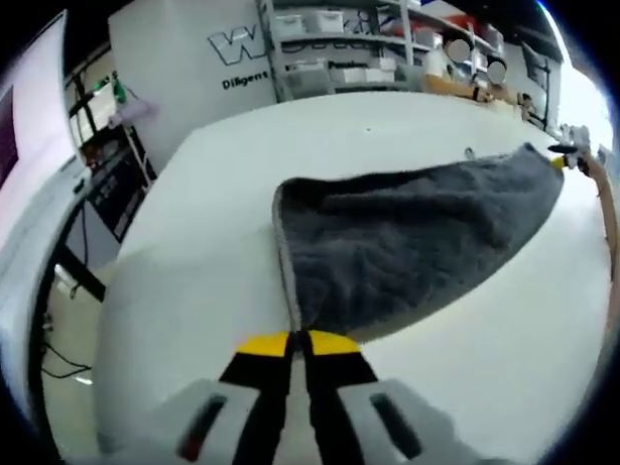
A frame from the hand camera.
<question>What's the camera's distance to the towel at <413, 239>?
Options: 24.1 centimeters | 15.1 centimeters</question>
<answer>15.1 centimeters</answer>
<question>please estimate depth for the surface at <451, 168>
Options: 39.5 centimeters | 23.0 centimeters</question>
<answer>23.0 centimeters</answer>
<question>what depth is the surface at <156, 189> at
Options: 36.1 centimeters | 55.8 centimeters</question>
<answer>36.1 centimeters</answer>
